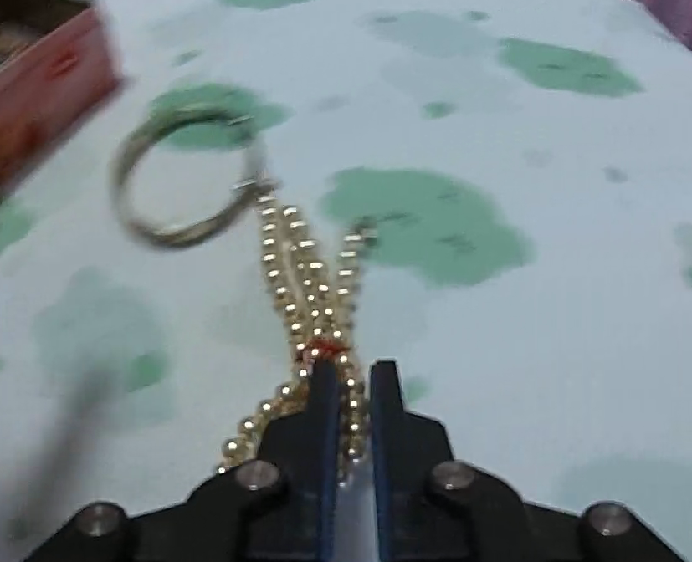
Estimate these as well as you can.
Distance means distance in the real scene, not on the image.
- Please compute the straight-line distance between the spot at pixel column 29, row 131 and the spot at pixel column 542, row 99. A rough figure will do.
- about 9 inches
- Locate the worktop and estimate the distance from the camera (inches).
- column 573, row 263, 6 inches
- dist the spot at pixel column 640, row 459 to the spot at pixel column 256, row 153? A rough figure will do.
- about 7 inches
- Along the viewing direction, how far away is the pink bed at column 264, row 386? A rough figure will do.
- I can't answer that: there isn't a pink bed in the photo.
